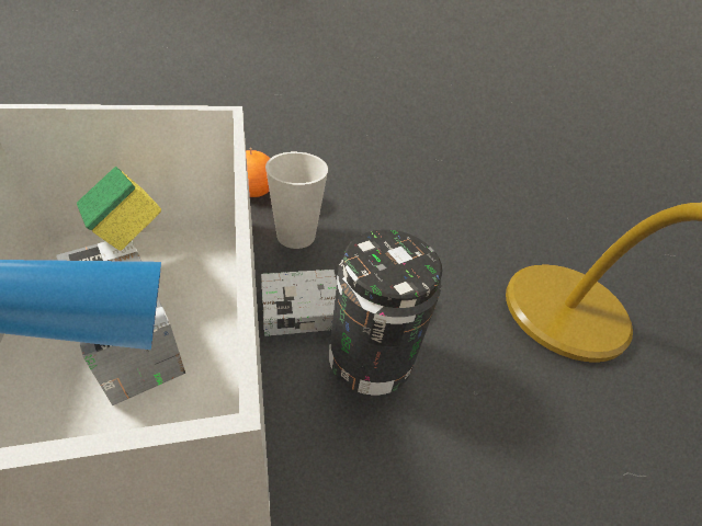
- Work out how far the cup located at x=296, y=197 is from the camera's viewpoint. I need it in centimeters. Round it.
- around 49 cm
- What's the z-distance of the box located at x=297, y=301 from the camera in centimeters? Round it.
- around 46 cm
- Roughly how far is the cup located at x=296, y=197 from the spot at pixel x=466, y=90 in the actual scene in centimeters? Round it.
- around 76 cm
- Let me check the distance from the sponge located at x=117, y=208 to the box located at x=297, y=301. I need it in centimeters. Round it.
- around 20 cm
